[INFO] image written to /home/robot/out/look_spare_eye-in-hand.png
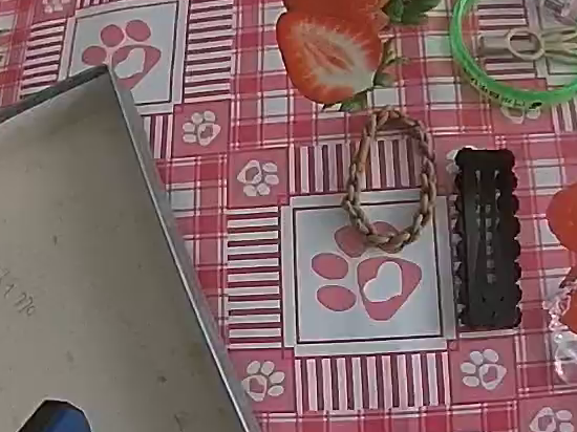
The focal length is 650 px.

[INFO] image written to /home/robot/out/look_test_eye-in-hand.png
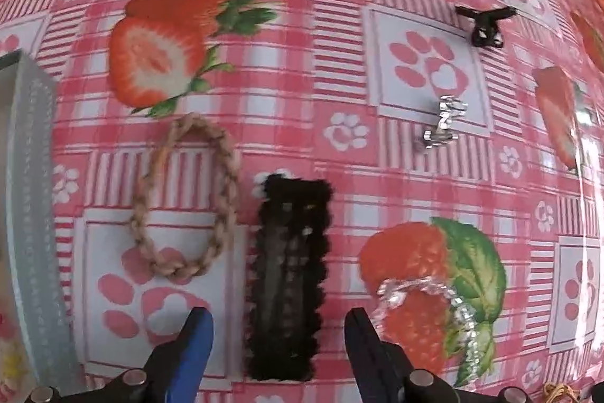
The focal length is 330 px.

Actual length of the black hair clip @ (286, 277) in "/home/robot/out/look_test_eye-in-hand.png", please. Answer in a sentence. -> I'd put the black hair clip @ (286, 277) in "/home/robot/out/look_test_eye-in-hand.png" at 79 mm.
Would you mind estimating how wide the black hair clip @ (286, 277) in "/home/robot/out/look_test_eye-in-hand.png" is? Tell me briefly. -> 27 mm, roughly.
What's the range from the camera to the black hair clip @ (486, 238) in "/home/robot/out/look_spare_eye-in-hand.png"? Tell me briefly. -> About 287 mm.
